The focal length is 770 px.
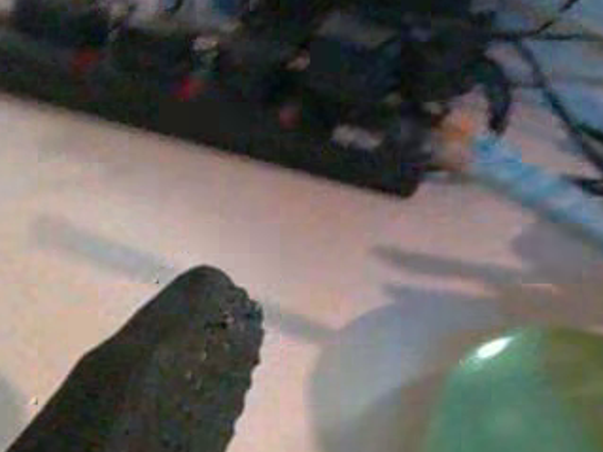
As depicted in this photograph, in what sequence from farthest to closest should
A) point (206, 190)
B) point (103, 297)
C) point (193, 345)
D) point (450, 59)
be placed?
point (450, 59) > point (206, 190) > point (103, 297) > point (193, 345)

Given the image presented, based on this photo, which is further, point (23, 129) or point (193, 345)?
point (23, 129)

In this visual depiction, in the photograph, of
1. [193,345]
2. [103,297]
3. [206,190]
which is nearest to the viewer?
[193,345]

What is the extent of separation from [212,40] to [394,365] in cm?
24.8

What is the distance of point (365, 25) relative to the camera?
412mm

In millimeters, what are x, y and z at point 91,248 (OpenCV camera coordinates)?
(-80, 9, 309)

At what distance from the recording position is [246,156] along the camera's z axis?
1.359 feet

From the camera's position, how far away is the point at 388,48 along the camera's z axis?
1.306 ft

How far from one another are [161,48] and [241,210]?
0.390 ft

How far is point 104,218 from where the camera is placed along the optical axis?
33.3cm

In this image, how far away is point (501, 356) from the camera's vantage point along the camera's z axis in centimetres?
25.4

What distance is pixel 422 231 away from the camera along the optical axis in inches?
15.03

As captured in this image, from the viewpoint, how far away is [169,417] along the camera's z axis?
7.7cm

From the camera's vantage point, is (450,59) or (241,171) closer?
(241,171)

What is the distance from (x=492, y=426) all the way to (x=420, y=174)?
211 millimetres

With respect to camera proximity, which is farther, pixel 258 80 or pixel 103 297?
pixel 258 80

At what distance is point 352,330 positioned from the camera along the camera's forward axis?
0.28 meters

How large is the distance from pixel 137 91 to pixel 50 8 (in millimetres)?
68

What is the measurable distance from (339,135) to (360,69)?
0.04 meters

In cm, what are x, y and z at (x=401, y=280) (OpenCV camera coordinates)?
(4.4, 2.4, 33.0)

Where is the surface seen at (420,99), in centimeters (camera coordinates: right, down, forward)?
(8.4, -8.9, 53.3)

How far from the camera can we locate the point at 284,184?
0.40 metres

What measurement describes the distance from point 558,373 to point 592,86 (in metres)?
0.39
